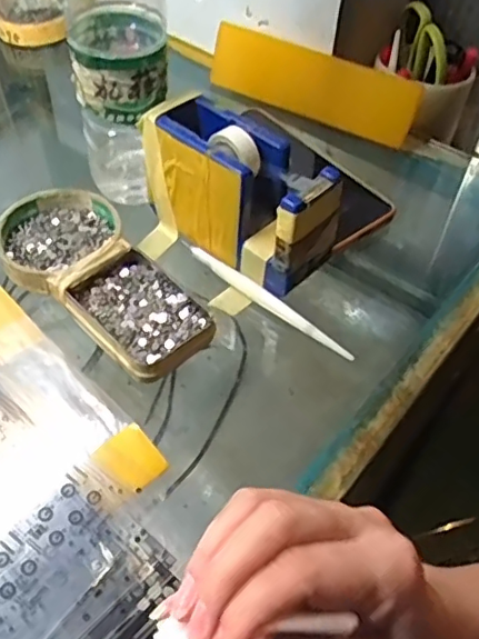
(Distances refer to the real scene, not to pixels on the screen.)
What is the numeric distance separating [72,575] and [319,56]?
17.39 inches

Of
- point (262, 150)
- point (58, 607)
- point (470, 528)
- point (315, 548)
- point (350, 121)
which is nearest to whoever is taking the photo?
point (315, 548)

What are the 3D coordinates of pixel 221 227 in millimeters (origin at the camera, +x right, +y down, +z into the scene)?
(-12, -60, 418)

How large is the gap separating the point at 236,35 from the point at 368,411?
0.368 meters

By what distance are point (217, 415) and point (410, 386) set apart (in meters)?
0.221

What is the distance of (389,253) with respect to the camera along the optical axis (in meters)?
0.706

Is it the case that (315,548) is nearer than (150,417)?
Yes

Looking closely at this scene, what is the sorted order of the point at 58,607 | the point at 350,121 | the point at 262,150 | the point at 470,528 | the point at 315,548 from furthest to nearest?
the point at 470,528
the point at 350,121
the point at 262,150
the point at 58,607
the point at 315,548

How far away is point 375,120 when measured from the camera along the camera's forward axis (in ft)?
1.732

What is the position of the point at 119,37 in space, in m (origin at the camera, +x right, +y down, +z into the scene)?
(-0.083, -0.193, 0.444)

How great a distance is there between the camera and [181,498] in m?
0.502

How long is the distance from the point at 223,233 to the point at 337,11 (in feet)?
0.732

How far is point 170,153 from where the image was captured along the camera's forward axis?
0.409 m

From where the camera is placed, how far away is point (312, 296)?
64.3 cm

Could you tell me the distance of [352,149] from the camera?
57.5 centimetres

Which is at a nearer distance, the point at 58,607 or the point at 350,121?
the point at 58,607

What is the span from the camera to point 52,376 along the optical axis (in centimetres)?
35.6

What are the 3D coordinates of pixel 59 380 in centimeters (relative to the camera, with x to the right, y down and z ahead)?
(-10.3, 3.5, 35.5)

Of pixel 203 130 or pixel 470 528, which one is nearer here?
pixel 203 130

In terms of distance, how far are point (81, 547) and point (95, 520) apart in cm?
1.4

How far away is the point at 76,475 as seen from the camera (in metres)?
0.316

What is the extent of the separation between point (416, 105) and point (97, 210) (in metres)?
0.269

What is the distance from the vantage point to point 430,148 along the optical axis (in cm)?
54.3
